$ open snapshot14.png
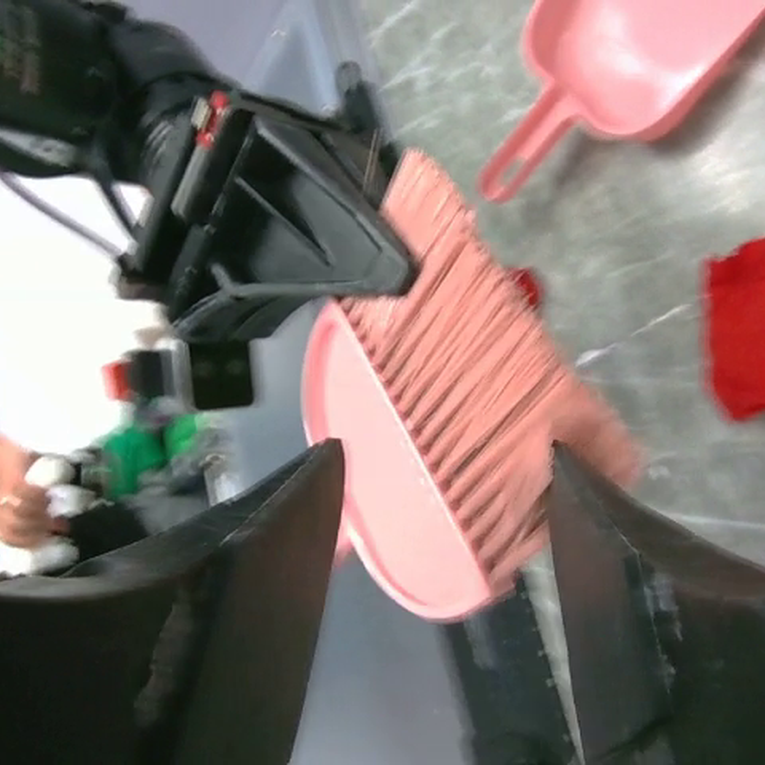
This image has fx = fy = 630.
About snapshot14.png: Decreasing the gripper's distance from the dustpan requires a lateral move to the right.
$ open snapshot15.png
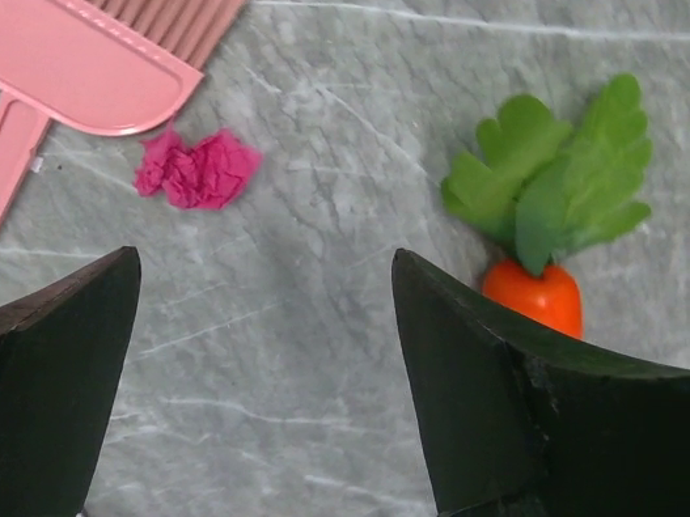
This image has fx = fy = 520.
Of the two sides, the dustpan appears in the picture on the left.
